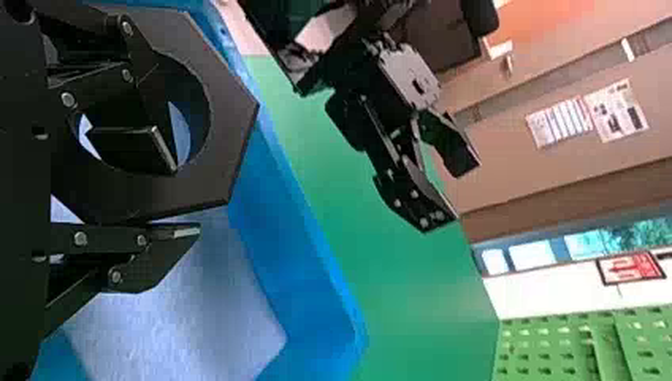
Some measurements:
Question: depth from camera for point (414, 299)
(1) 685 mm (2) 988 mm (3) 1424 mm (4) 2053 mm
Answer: 1

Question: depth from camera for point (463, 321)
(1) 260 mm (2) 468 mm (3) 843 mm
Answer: 3

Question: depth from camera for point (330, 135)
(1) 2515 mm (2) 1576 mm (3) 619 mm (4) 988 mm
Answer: 3

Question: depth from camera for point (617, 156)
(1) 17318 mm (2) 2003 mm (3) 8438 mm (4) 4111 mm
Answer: 2

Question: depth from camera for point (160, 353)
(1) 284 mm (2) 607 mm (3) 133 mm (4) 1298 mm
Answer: 1

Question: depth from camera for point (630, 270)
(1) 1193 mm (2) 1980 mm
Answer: 1

